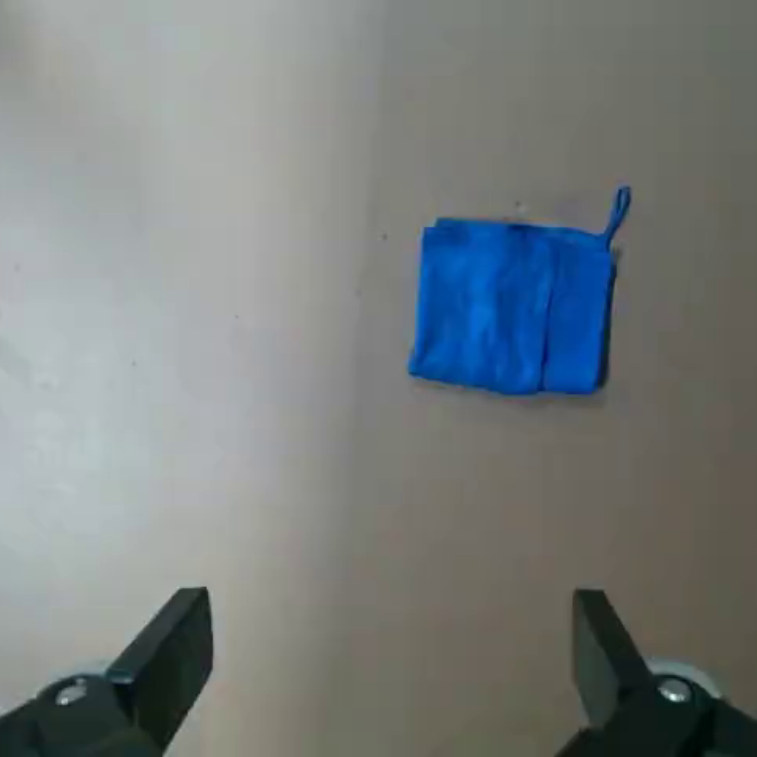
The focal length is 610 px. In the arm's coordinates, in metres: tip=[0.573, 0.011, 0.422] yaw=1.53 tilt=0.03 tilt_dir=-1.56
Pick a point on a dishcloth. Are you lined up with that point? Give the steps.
Dishcloth: pixel (514, 305)
Spot straight below the gripper: (433, 387)
Error right in the image ≈ 0.074 m
Error up in the image ≈ 0.075 m
Image right, in the arm's axes = (cos(yaw), sin(yaw)) = (cos(1.53), sin(1.53)) = (0.041, 0.999)
Image up, in the arm's axes = (-sin(yaw), cos(yaw)) = (-0.999, 0.041)
Move = error right × image right + error up × image up = 0.074 × (0.041, 0.999) + 0.075 × (-0.999, 0.041) = (-0.072, 0.077) m
New position = tip + move = (0.573, 0.011) + (-0.072, 0.077) = (0.501, 0.088) m
Length of the move = √((-0.072)² + 0.077²) = 0.105 m
Lined up (within 0.02 m)? 0.105 ≥ 0.02, so no
